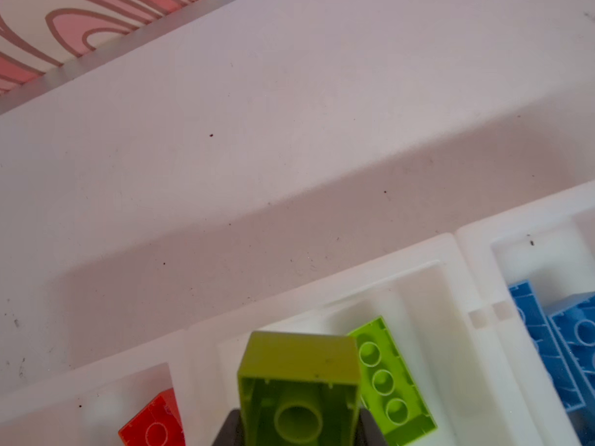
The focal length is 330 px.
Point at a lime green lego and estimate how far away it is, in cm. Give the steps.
Position in the image: (298, 372)
Opposite edges: (245, 437), (354, 437)
Span in pixels = 354 − 245 = 109 px
Physical span ≈ 2.6 cm
Distance = focal length × physical span / span in pixels = 330 × 2.6 / 109 = 7.9 cm
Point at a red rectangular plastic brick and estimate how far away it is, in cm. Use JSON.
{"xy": [152, 434], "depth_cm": 18.5}
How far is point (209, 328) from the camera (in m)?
0.141
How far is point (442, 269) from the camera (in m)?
0.138
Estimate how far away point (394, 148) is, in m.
0.238
